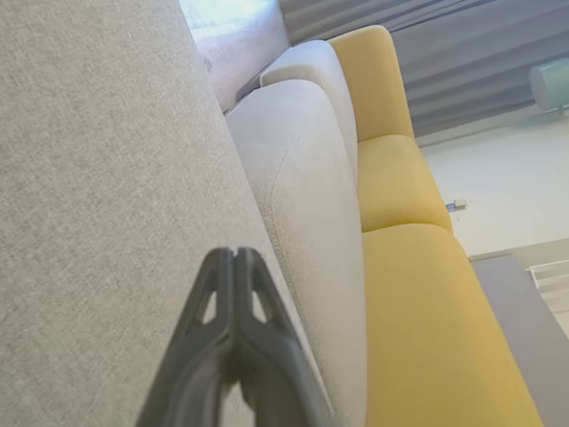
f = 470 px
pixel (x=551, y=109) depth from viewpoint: 310.3 cm
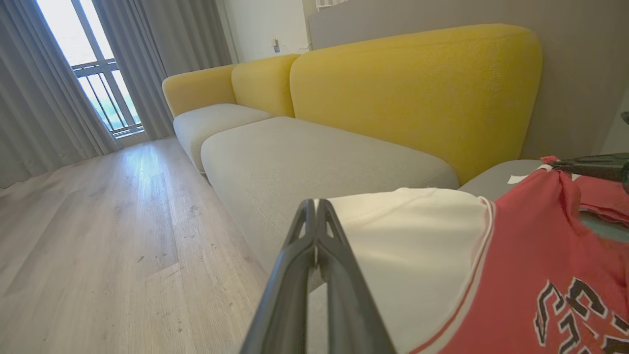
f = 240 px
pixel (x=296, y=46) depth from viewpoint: 175.0 cm
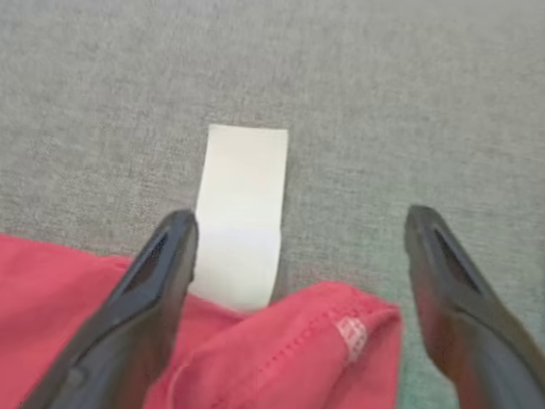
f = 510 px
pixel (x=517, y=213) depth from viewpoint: 16.3 cm
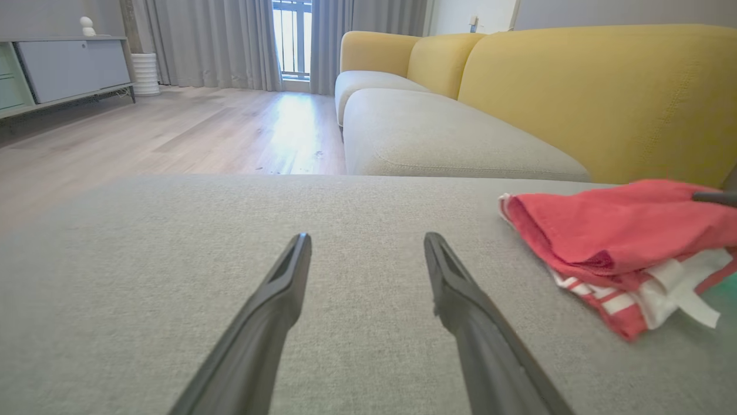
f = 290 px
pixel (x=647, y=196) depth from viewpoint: 28.0 cm
